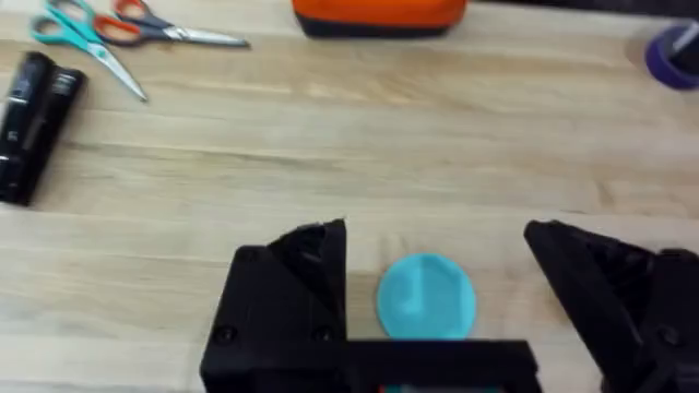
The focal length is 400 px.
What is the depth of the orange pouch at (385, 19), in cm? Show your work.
Actual size ≈ 21.8 cm
Endpoints: (299, 19), (460, 19)
Size in pixels = 460 - 299 = 161 px
Distance from the camera = focal length × actual size / size in pixels = 400 × 21.8 / 161 = 54.2 cm
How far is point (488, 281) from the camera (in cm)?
48.1
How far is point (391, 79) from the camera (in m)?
0.55
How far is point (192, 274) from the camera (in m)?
0.46
